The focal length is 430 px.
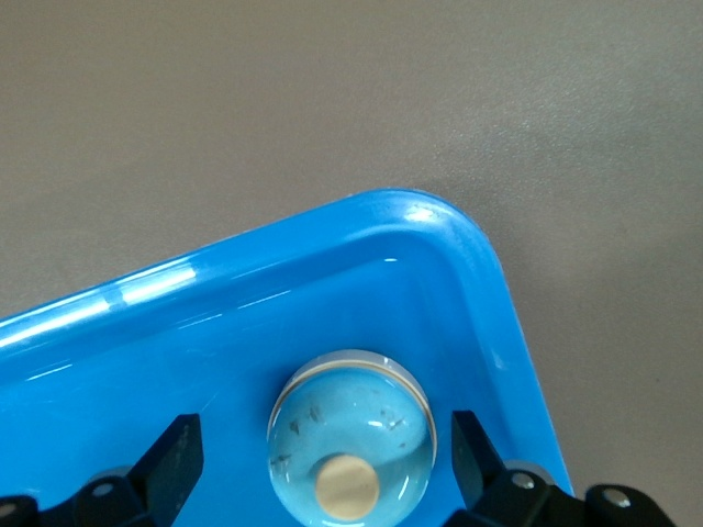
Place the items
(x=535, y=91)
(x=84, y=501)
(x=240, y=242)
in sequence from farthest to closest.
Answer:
(x=535, y=91) > (x=240, y=242) > (x=84, y=501)

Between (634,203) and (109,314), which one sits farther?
(634,203)

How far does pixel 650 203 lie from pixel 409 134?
3.89 inches

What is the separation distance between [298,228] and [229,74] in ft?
0.261

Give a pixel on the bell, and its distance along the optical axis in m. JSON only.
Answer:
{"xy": [352, 434], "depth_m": 0.135}

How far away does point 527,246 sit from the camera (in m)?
0.169

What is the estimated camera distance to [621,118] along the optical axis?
0.164 meters

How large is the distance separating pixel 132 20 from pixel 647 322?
240 mm

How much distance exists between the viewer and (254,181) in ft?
0.564

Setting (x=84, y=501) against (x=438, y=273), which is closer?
(x=84, y=501)

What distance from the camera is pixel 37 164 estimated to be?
176 mm

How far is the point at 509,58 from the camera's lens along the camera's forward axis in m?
0.165

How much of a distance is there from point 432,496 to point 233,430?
0.284ft

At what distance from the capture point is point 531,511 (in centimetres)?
9.3

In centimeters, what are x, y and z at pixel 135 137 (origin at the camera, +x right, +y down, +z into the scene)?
(-9.0, -5.2, 17.3)

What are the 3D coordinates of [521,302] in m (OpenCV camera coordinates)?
(0.067, 0.015, 0.170)

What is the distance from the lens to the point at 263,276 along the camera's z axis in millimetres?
147

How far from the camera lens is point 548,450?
0.141 metres
